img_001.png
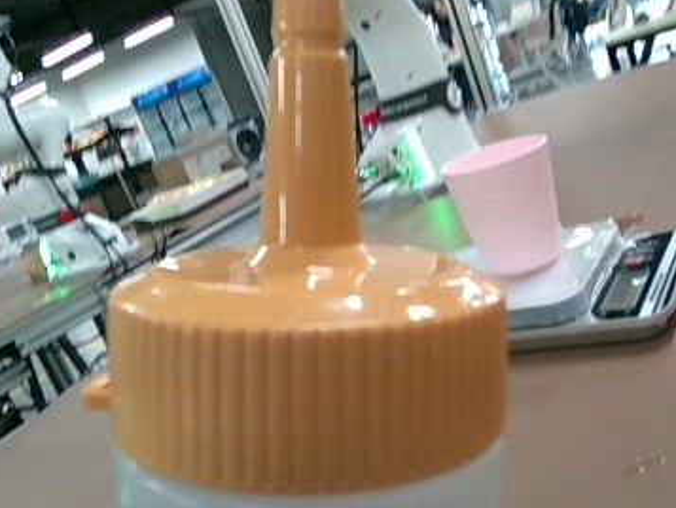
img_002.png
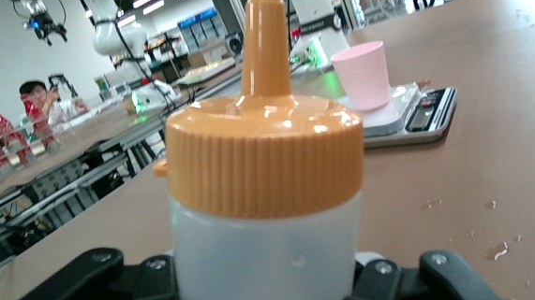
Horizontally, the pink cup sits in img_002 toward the right.
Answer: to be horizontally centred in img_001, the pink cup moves left.
